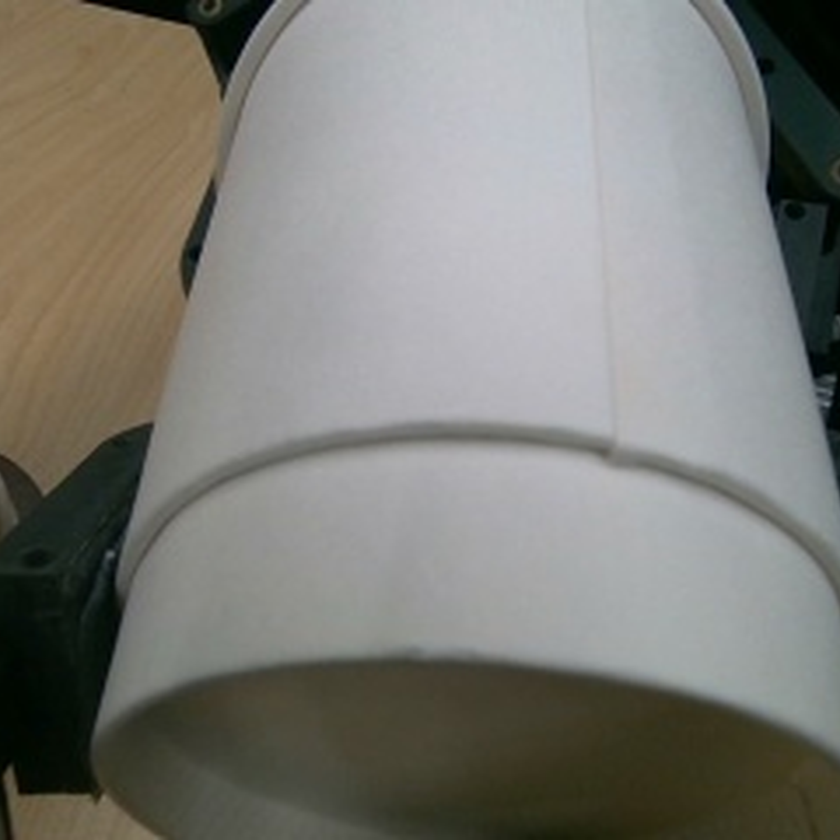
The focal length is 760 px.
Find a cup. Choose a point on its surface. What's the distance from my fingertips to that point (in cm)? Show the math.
Where the fingertips would meet: at (457, 470), depth ≈ 11.4 cm
Cup: at (474, 316), depth ≈ 5.9 cm
Ahead = object depth - fingertip depth = 5.9 - 11.4 = -5.5 cm
Right of the fingertips ≈ -0.3 cm
Down from the fingertips ≈ -1.6 cm
Distance = √(ahead² + right² + down²) = √((-5.5)² + (-0.3)² + (-1.6)²) = 5.7 cm
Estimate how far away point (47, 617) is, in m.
0.07
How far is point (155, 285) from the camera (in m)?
0.31
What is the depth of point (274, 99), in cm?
8.4
